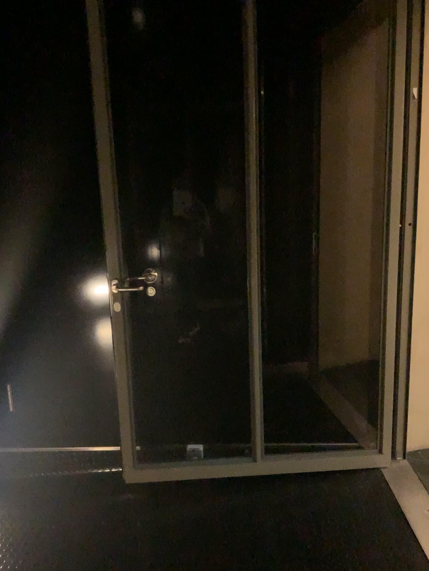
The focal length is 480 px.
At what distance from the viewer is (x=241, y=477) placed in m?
2.48

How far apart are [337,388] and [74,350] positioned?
1438 millimetres

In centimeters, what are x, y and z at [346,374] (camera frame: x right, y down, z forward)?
(71, 51, 254)

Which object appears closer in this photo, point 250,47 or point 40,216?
point 250,47

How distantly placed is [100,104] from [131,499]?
192cm

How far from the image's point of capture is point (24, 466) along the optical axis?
272 cm

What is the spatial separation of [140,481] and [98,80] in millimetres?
1987

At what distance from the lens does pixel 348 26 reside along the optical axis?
227 centimetres

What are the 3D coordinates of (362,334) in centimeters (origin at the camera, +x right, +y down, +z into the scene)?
(77, 29, 247)

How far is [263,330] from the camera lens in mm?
2477

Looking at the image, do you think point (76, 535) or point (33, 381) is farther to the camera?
point (33, 381)

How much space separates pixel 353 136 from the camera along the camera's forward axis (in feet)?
7.48

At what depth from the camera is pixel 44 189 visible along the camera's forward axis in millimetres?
2426

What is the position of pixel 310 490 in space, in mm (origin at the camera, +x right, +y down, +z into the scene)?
(475, 1038, 2334)

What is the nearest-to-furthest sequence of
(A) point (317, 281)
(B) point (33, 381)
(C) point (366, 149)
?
(C) point (366, 149) < (A) point (317, 281) < (B) point (33, 381)

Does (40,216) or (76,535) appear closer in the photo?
(76,535)

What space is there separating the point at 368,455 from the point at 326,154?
62.6 inches

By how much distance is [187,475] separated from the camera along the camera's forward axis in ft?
8.11

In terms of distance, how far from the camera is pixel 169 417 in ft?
8.71

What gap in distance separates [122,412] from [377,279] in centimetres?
143

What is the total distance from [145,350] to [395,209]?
1451mm

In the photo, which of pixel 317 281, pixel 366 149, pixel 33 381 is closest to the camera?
pixel 366 149

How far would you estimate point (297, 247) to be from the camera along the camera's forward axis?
95.0 inches
